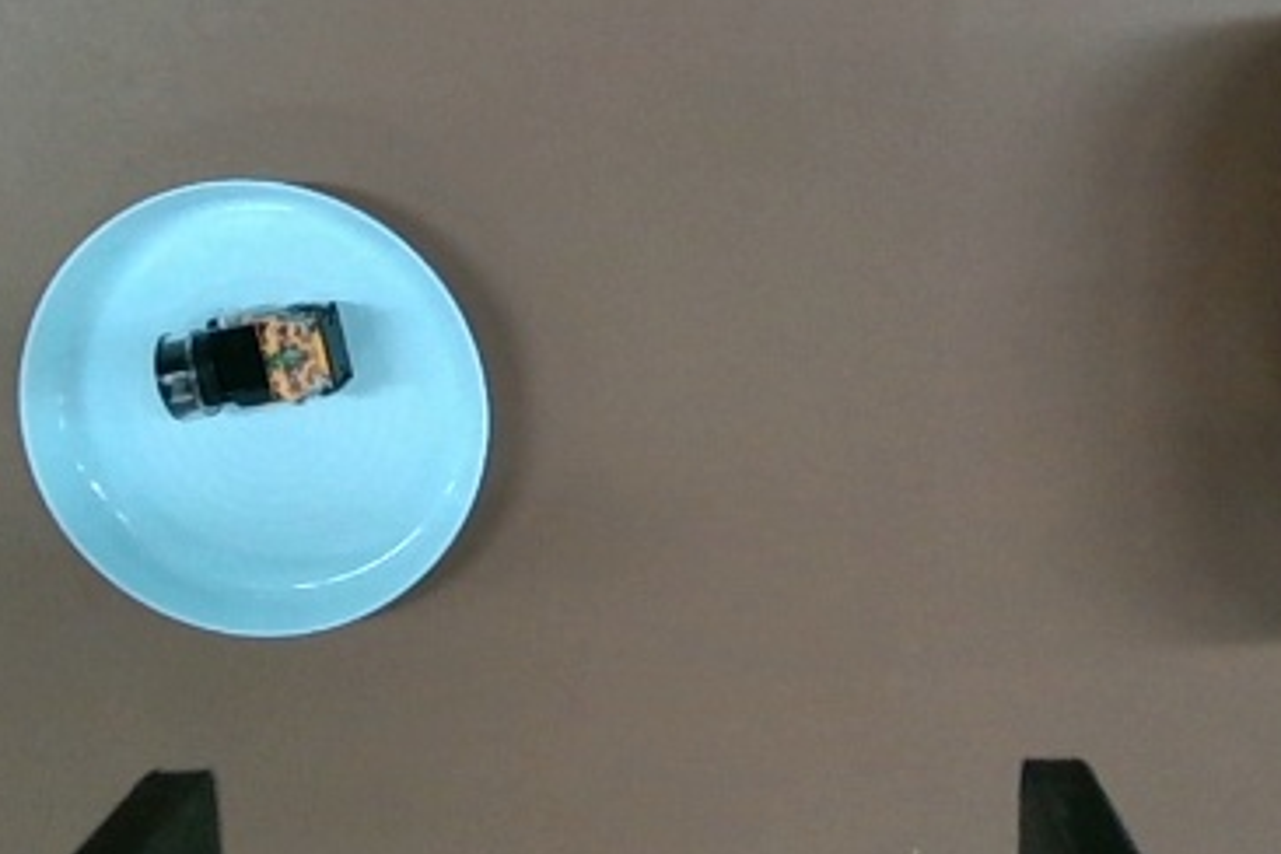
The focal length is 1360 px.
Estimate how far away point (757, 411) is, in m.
0.552
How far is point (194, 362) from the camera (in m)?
0.516
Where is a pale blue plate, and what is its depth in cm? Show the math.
Position in the image: (271, 519)
Edges: (87, 241), (421, 575)
Size in the image = √((421 − 87)² + (575 − 241)²) = 472 px
Real size ≈ 18.6 cm
Depth = focal length × real size ÷ size in the image = 1360 × 18.6 ÷ 472 = 53.6 cm
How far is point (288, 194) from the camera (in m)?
0.526
